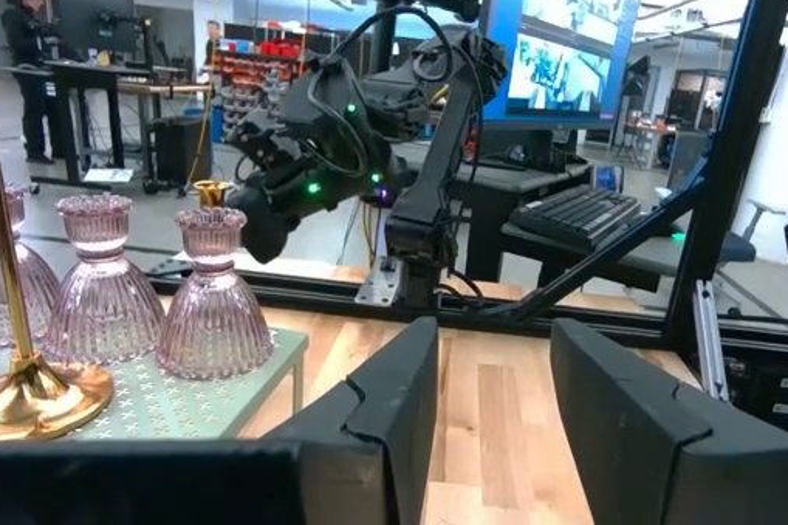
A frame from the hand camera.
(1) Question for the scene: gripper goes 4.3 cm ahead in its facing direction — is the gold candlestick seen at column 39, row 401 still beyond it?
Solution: Yes
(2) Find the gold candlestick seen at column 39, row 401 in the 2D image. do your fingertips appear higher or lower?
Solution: Higher
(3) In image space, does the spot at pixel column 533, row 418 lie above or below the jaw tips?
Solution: Below
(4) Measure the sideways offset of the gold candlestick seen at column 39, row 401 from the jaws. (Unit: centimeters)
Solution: 21.4 to the left
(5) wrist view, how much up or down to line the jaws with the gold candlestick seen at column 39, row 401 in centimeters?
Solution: 9.8 down
